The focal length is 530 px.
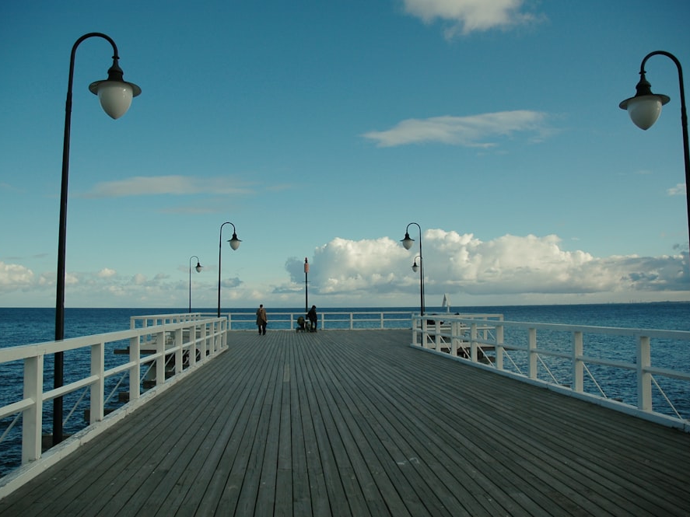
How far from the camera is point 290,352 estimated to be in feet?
54.5

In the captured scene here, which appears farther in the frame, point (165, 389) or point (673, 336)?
point (165, 389)

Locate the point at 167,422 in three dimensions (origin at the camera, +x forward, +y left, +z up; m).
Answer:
(6.69, 2.26, -2.10)

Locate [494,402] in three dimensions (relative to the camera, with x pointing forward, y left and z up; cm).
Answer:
(799, -223, -216)

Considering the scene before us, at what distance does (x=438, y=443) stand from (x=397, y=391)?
343cm

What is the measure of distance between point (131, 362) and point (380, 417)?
11.4ft

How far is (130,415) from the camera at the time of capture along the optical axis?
7.08m

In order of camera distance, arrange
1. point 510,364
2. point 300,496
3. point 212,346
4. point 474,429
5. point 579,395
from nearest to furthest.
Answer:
point 300,496, point 474,429, point 579,395, point 212,346, point 510,364

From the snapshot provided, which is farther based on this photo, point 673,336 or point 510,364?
point 510,364

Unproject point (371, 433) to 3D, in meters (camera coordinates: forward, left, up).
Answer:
(6.10, -0.30, -2.02)

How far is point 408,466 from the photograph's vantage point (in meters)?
4.85

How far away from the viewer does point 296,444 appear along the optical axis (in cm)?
562

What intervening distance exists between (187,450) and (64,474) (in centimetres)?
118

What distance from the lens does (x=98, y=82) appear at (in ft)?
22.0

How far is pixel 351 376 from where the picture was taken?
10920 millimetres

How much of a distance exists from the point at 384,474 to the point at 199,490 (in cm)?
156

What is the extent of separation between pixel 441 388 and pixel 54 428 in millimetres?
6042

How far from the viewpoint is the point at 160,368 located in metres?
8.78

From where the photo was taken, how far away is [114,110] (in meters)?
6.78

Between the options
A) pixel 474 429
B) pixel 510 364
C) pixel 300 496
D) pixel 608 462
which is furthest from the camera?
pixel 510 364

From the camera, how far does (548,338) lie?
53.5 m

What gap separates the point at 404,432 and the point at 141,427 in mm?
3164

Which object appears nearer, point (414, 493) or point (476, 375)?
point (414, 493)
